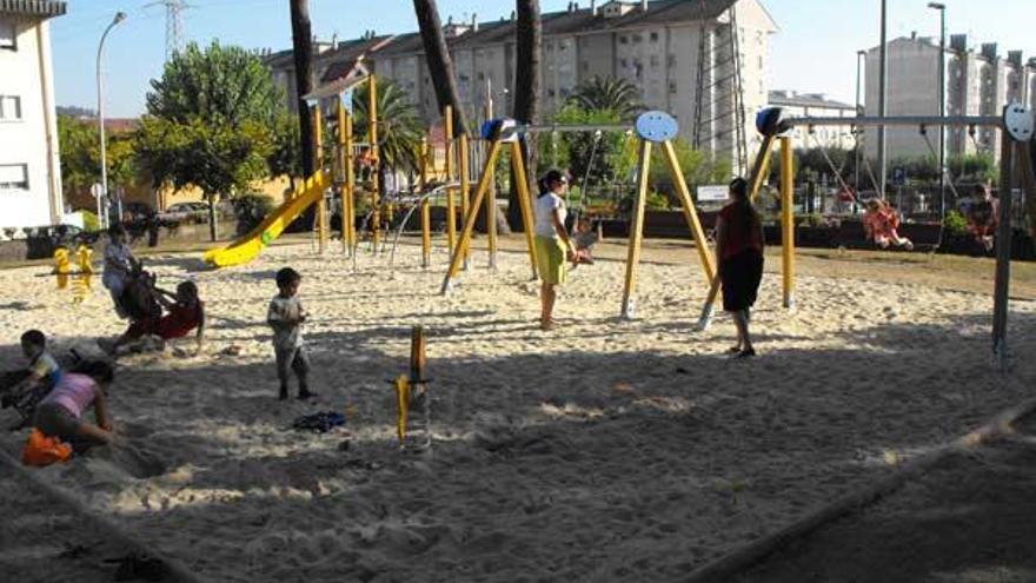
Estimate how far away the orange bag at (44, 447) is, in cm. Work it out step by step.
Edges: (22, 451), (73, 451)
Actual span ≈ 31.2 cm
Span in pixels = 73 - 22 = 51 px
Focal length ≈ 1050 px
Distance from the camera = focal length × actual span / span in pixels = 1050 × 31.2 / 51 = 642.4 cm
